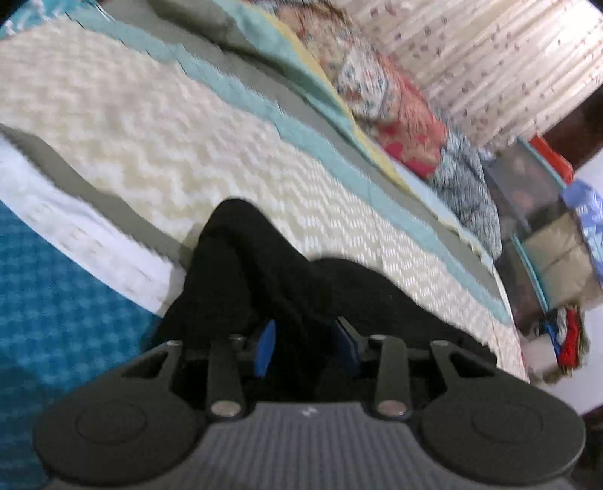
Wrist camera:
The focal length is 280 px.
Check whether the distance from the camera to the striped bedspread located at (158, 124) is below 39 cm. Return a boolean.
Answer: True
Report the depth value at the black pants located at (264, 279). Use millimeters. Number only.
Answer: 169
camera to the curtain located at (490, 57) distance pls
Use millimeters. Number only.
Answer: 875
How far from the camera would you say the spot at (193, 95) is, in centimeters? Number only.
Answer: 28.6
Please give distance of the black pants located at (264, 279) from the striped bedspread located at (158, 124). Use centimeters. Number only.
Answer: 18.7
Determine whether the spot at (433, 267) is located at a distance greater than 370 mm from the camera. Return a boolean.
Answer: True
